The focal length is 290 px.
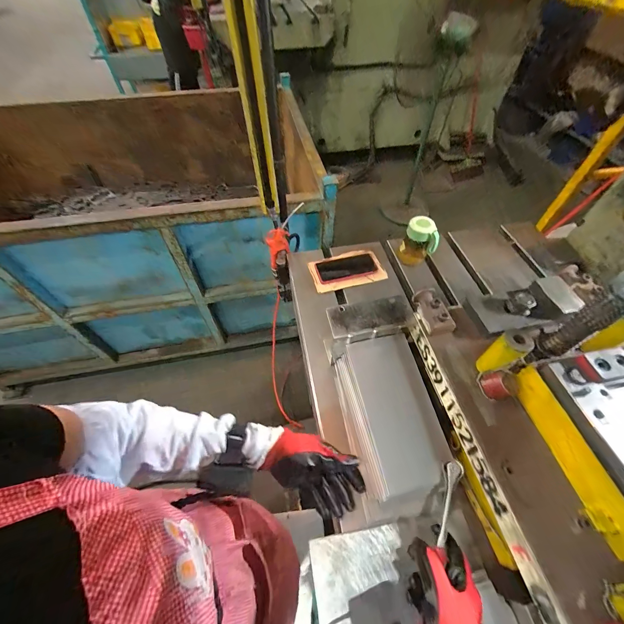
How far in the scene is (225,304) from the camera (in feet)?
4.91

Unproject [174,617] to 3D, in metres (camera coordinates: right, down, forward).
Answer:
(-0.093, 0.208, 0.198)

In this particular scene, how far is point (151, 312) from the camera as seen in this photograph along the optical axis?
1311 millimetres

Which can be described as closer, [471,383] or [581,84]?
[581,84]

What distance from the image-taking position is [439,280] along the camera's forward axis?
84.4cm

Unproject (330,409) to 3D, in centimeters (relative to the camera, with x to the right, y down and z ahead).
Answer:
(4.0, 20.9, 62.8)

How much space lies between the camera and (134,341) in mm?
1533

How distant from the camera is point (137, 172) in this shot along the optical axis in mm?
1877

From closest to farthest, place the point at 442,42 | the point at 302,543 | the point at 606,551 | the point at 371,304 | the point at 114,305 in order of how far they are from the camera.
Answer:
the point at 606,551, the point at 371,304, the point at 302,543, the point at 114,305, the point at 442,42

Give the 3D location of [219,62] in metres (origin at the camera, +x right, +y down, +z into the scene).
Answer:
(-0.671, -1.811, 2.112)

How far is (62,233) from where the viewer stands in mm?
943

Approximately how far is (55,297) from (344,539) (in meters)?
1.40

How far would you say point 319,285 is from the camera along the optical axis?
2.556ft

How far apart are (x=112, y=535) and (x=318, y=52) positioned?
9.626 feet

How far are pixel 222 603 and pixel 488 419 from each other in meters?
0.43

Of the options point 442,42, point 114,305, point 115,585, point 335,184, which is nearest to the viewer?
point 115,585

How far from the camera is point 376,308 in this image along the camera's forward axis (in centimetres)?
58.2

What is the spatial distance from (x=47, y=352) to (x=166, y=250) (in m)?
0.84

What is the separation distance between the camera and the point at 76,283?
46.99 inches

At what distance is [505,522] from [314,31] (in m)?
2.73

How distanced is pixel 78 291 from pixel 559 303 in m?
1.58

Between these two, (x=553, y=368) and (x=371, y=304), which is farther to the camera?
(x=371, y=304)

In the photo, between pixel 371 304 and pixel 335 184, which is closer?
pixel 371 304
